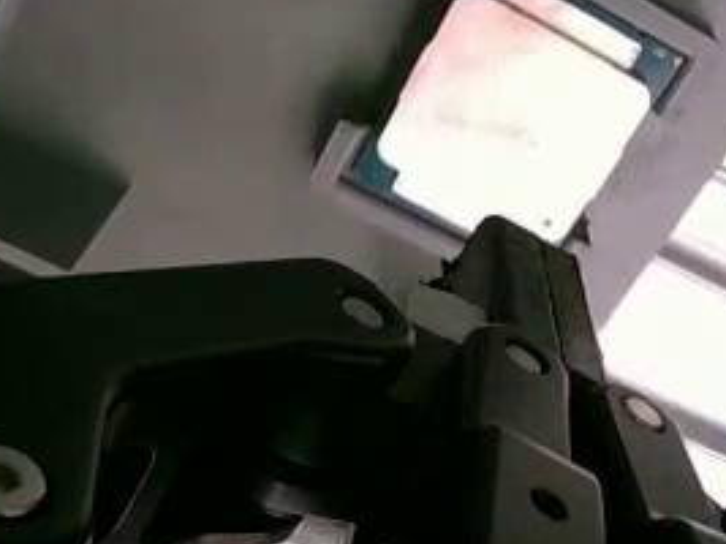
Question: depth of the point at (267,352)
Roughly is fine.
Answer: 4 inches

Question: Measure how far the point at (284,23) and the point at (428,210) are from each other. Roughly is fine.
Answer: 2 inches

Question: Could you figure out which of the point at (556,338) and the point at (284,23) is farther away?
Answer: the point at (284,23)

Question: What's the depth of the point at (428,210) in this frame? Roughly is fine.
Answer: 9 inches

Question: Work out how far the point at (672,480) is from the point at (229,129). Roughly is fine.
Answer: 6 inches

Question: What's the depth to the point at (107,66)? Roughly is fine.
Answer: 9 inches

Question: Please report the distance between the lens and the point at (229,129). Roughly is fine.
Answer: 9 inches

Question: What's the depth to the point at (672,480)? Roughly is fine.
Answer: 4 inches

